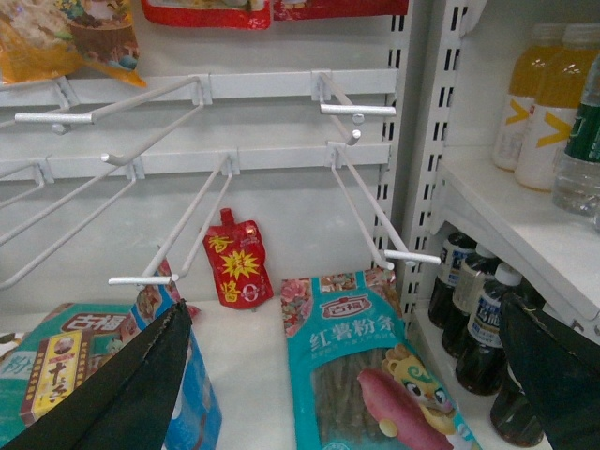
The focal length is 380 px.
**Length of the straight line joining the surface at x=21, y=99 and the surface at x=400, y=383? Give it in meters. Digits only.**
0.577

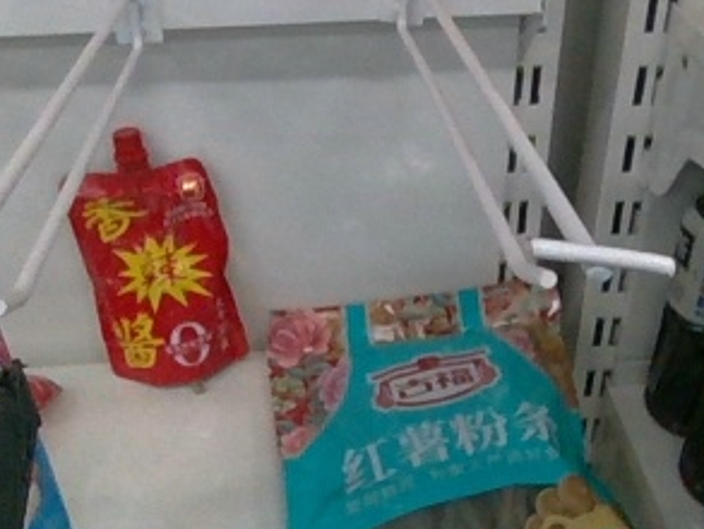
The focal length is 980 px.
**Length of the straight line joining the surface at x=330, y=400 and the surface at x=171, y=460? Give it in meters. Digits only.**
0.104

